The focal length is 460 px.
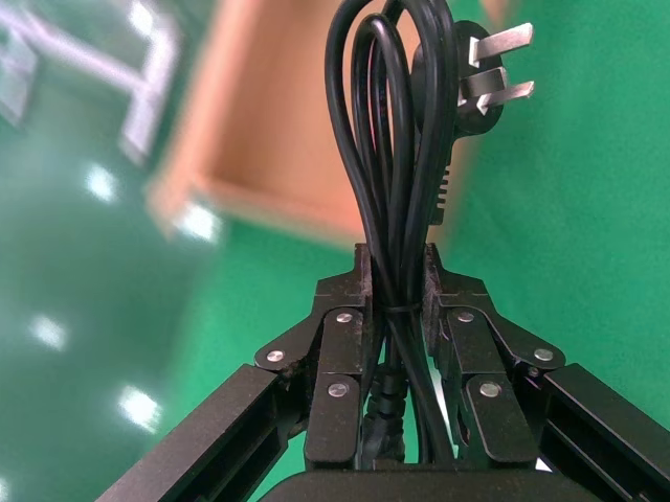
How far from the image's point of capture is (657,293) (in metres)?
0.225

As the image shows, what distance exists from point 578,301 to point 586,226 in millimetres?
42

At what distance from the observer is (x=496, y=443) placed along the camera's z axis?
0.268ft

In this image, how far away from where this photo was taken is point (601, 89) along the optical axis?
24.7 cm

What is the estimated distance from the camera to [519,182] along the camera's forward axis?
26.4 centimetres

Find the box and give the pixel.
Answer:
(270,137)

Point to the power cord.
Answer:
(391, 137)

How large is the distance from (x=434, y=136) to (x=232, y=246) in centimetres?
26.3

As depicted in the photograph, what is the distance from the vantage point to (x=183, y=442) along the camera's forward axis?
8.7cm

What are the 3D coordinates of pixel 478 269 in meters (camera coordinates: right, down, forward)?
(0.087, 0.011, 0.269)

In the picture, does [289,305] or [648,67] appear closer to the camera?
[648,67]

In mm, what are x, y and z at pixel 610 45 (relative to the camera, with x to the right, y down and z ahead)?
(156, -117, 246)

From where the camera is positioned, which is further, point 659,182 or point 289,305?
point 289,305

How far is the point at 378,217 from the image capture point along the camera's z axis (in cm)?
14.5

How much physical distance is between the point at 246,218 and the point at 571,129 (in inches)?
9.31

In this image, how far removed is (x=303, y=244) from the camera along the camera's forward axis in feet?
1.097

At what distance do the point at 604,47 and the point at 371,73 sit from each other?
188mm

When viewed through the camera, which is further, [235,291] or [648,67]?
[235,291]

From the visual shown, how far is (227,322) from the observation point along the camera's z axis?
1.193 ft
